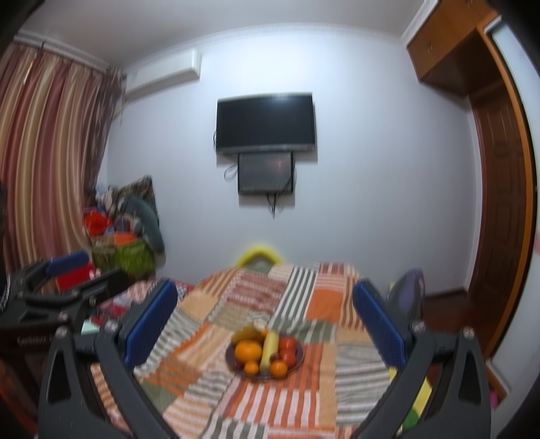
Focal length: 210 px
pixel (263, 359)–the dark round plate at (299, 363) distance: 0.08 m.
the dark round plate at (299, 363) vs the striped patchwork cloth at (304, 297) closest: The dark round plate.
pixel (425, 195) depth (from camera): 1.33 m.
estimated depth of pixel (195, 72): 1.37 m.
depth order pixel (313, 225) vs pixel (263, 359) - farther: Pixel (313, 225).
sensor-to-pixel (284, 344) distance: 0.45 m.
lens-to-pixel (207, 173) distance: 1.57 m.
